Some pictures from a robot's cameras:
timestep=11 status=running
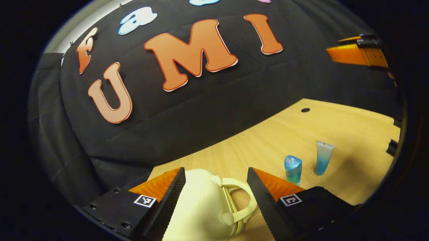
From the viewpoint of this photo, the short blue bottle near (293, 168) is 8 in away.
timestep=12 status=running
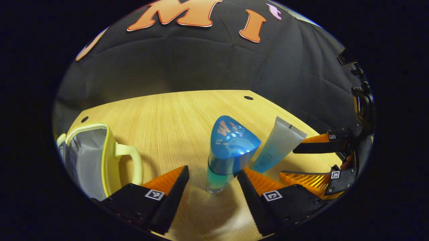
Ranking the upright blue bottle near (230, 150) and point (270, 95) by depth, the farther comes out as point (270, 95).
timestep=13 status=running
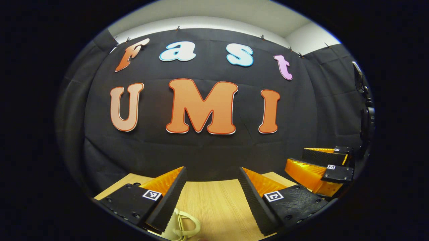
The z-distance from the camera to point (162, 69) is 21 in.
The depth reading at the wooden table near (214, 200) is 16 in.
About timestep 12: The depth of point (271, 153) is 6 in.
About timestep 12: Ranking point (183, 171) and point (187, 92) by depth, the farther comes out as point (187, 92).
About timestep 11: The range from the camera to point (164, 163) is 29 in.
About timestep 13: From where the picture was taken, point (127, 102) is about 20 in away.
